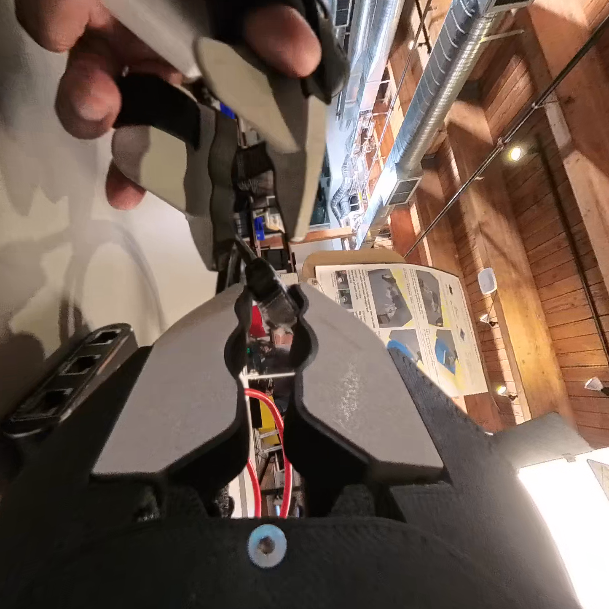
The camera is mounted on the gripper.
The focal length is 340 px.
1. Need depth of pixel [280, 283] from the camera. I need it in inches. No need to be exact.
Close to 5 in.
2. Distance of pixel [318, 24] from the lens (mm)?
It's 137 mm away.
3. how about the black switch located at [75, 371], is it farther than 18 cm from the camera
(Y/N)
N
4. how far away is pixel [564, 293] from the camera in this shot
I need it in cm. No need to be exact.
About 330 cm from the camera.
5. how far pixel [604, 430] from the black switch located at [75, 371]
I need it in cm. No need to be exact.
About 402 cm apart.
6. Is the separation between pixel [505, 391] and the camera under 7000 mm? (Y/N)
Y
